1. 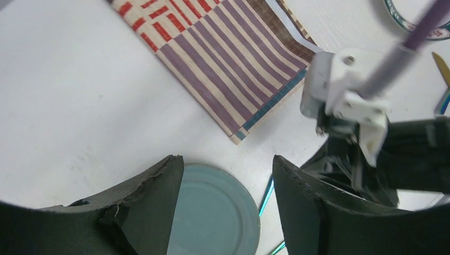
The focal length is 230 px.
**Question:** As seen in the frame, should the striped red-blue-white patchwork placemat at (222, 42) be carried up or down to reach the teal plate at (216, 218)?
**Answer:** down

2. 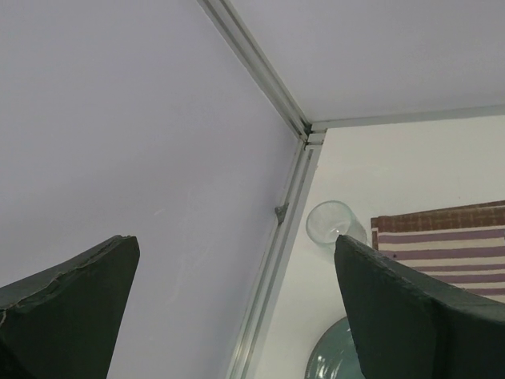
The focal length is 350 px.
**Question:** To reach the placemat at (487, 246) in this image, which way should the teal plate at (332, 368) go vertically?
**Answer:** up

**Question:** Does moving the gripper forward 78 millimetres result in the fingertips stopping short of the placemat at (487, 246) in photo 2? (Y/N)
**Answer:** Y

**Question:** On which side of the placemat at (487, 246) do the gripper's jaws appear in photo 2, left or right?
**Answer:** left

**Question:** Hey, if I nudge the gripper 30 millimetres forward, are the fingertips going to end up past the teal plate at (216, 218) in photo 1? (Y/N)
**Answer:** N

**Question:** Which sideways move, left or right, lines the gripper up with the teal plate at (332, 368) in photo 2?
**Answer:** right

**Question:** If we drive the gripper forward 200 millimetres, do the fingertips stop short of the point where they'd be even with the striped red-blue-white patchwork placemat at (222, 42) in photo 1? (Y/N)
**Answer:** Y

